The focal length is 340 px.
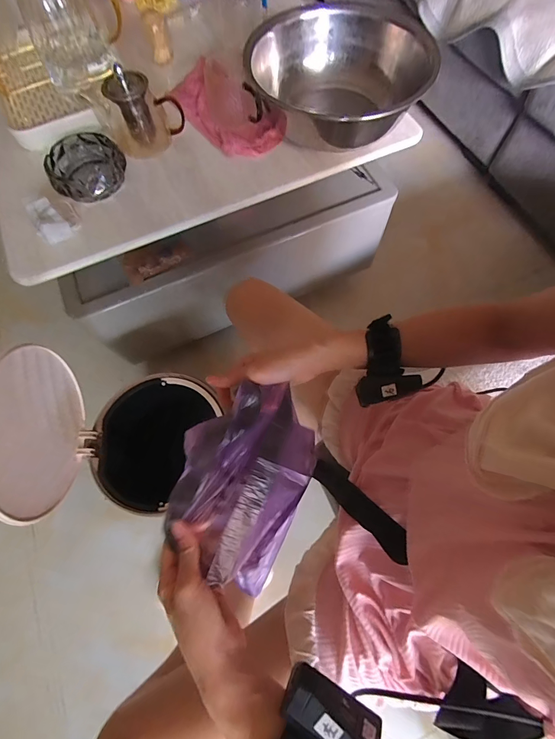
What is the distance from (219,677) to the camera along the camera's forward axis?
0.262 meters

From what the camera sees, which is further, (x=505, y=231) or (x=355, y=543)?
(x=505, y=231)

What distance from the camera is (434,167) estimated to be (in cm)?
122.0

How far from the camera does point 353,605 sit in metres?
0.381

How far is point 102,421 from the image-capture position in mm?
607

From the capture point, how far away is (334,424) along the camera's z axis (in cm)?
50.2

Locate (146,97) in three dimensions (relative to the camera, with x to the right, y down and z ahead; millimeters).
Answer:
(-221, -458, 581)

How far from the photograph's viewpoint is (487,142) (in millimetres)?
1209

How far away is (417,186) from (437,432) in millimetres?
1070

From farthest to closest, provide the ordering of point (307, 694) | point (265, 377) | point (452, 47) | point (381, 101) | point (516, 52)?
point (452, 47)
point (516, 52)
point (381, 101)
point (265, 377)
point (307, 694)

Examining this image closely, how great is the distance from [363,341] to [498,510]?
20.8cm

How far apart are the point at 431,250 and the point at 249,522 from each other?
1.092 m

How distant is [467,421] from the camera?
16.25 inches

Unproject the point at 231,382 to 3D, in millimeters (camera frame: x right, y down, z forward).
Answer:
(-52, 15, 394)

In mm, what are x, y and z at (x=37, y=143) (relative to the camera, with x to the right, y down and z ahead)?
(-438, -413, 629)

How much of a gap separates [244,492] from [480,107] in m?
1.473

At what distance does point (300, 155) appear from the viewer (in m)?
0.618

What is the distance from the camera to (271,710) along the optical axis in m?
0.259

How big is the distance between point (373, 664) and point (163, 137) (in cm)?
85.6

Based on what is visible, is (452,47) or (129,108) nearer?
(129,108)

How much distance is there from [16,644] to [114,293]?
30.53 inches

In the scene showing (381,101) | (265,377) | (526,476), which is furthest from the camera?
(381,101)

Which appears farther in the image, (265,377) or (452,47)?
(452,47)
